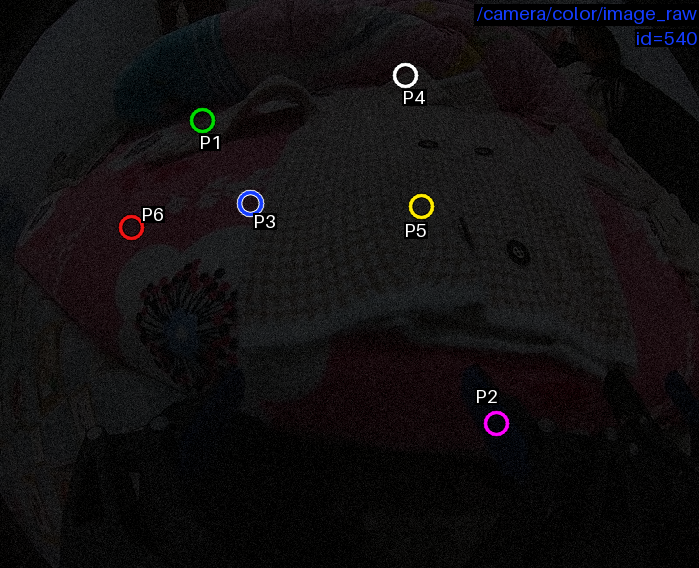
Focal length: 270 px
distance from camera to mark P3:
266 mm
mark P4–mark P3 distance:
488 mm
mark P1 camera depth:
479 mm
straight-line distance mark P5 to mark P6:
355 mm
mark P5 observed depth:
231 mm
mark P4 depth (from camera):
445 mm
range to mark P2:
77 mm
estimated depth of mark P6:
262 mm
